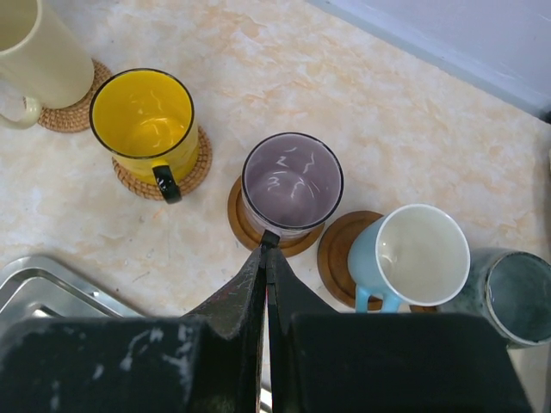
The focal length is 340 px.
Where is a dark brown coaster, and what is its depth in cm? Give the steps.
Pixel: (71, 120)
Edges: (53, 130), (111, 73)
Span in pixels = √((111 - 53)² + (130 - 73)²) = 81 px
Actual span ≈ 9.2 cm
Distance from the camera = focal length · actual span / span in pixels = 340 · 9.2 / 81 = 38.6 cm
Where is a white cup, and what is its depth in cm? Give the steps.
Pixel: (410, 258)
Edges: (348, 267), (467, 247)
Span in pixels = √((467 - 348)² + (267 - 247)²) = 121 px
Actual span ≈ 11.0 cm
Distance from the camera = focal length · actual span / span in pixels = 340 · 11.0 / 121 = 30.9 cm
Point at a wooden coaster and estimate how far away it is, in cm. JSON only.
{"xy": [245, 234], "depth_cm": 35.7}
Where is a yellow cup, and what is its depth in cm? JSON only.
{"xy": [142, 111], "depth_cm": 35.0}
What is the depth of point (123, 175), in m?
0.365
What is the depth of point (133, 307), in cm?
33.6
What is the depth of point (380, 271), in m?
0.261
